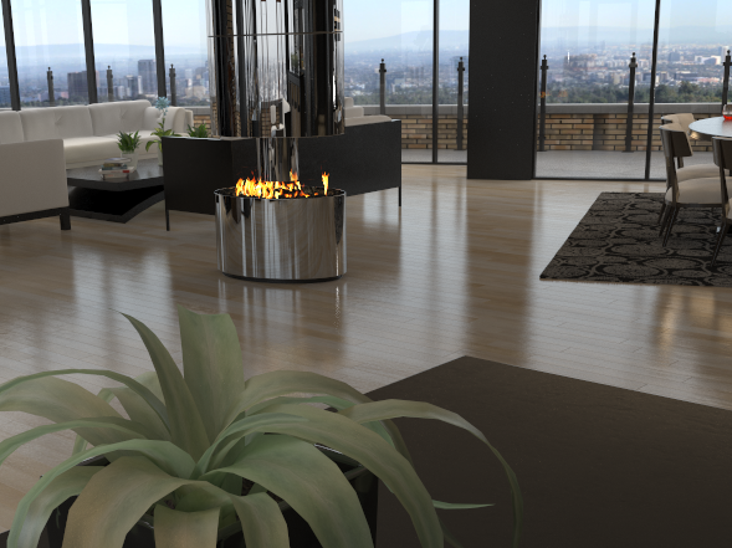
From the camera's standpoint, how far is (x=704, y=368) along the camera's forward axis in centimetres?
499

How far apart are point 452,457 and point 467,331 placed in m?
4.60

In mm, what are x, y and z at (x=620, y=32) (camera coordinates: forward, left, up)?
(10900, -2402, 2275)

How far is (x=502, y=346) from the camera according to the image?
5.37 metres

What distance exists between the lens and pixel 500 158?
1137 centimetres

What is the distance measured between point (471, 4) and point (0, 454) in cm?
1096

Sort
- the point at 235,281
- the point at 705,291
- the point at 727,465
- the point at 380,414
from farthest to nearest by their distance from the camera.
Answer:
1. the point at 235,281
2. the point at 705,291
3. the point at 727,465
4. the point at 380,414

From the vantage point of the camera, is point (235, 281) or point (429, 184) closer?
point (235, 281)

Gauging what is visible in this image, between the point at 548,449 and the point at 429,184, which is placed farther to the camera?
the point at 429,184

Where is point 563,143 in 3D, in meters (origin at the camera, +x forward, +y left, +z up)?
(11.27, -1.95, 1.28)

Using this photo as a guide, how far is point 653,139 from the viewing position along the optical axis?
11.0m

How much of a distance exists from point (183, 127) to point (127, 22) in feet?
4.70

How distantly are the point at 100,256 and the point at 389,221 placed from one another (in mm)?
2453

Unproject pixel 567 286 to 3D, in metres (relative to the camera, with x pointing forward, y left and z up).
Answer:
(6.62, -1.18, -0.08)

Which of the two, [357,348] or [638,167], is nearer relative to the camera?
[357,348]

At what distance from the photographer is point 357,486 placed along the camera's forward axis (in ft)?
2.14

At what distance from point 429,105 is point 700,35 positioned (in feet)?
10.5

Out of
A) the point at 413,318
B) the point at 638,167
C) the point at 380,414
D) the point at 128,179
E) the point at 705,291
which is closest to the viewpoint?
the point at 380,414

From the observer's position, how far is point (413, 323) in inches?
229

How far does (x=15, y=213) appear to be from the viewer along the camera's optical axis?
8.51 meters

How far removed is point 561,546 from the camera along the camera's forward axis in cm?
89

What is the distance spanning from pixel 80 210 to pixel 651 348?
18.9ft

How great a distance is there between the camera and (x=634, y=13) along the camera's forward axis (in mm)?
10831
